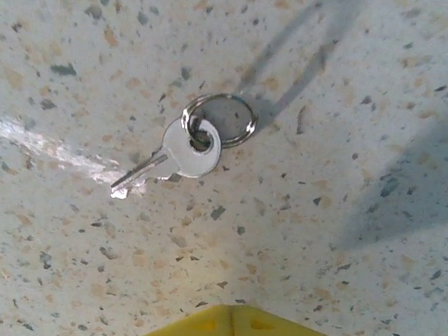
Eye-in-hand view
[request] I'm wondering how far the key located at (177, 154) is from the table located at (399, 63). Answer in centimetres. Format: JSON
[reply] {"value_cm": 5.3}
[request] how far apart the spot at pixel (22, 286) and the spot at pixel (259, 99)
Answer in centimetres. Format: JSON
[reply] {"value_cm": 8.3}
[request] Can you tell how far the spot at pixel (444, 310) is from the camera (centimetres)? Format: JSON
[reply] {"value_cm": 10.0}
